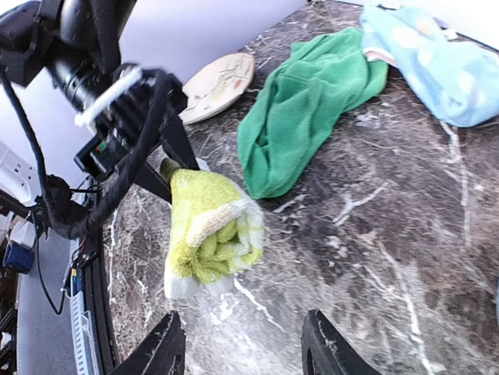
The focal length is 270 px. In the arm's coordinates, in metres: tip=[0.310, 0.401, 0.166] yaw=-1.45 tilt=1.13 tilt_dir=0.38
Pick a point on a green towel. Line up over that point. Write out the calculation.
Green towel: at (326, 78)
Where the gripper would land: (327, 336)
Error right in the picture ≈ 0.063 m
Error up in the picture ≈ 0.304 m
Picture right, in the arm's axes = (cos(yaw), sin(yaw)) = (cos(-1.45), sin(-1.45)) = (0.121, -0.993)
Picture up, in the arm's axes = (-sin(yaw), cos(yaw)) = (0.993, 0.121)
Move = error right × picture right + error up × picture up = 0.063 × (0.121, -0.993) + 0.304 × (0.993, 0.121) = (0.309, -0.026) m
Target = tip + move = (0.310, 0.401) + (0.309, -0.026) = (0.619, 0.375) m
Distance to move = √(0.309² + (-0.026)²) = 0.310 m
Already lined up (within 0.02 m)? 0.310 ≥ 0.02, so no
